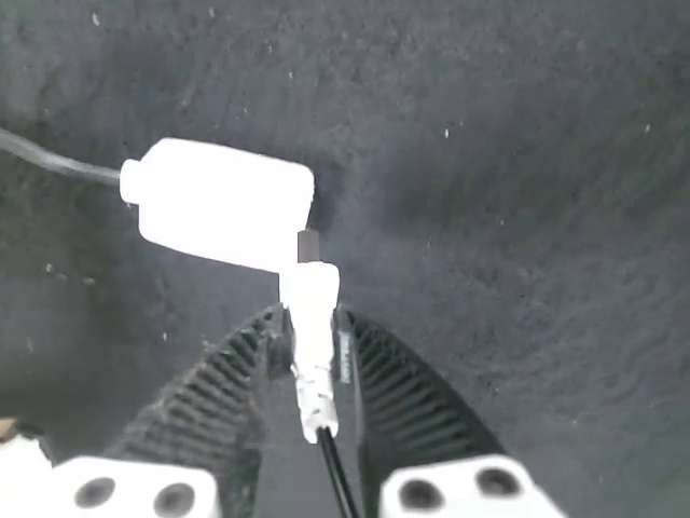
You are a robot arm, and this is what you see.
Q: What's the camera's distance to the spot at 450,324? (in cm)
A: About 18.4 centimetres
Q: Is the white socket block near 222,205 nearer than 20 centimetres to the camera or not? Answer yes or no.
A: Yes
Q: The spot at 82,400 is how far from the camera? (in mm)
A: About 216 millimetres
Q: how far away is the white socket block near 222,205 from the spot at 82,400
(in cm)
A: About 13.7 centimetres
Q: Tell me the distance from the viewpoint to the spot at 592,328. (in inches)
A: About 7.2 inches
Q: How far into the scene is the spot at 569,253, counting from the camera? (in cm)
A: About 16.5 centimetres
